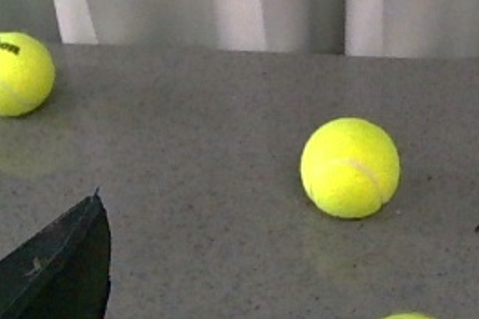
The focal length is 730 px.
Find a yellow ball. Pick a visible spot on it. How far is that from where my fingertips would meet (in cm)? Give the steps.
Where the fingertips would meet: pixel (397, 221), depth ≈ 10.0 cm
Yellow ball: pixel (6, 73), depth ≈ 56.3 cm
Ahead = object depth − fingertip depth = 56.3 − 10.0 = 46.3 cm
Right of the fingertips ≈ -26.9 cm
Down from the fingertips ≈ -1.1 cm
Straight-line distance = √(ahead² + right² + down²) = √(46.3² + (-26.9)² + (-1.1)²) = 53.6 cm
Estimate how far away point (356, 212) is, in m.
0.480
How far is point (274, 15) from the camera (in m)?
0.681
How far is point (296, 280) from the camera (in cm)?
45.0
